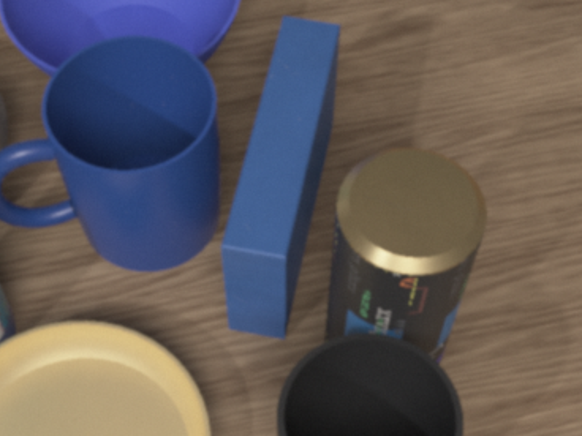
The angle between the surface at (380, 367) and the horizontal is 88 degrees.
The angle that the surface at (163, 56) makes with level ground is 90 degrees.
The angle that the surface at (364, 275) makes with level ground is 90 degrees.
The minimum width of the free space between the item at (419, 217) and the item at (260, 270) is 0.7 inches.
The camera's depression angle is 58 degrees.
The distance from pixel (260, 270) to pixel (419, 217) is 3.7 inches.
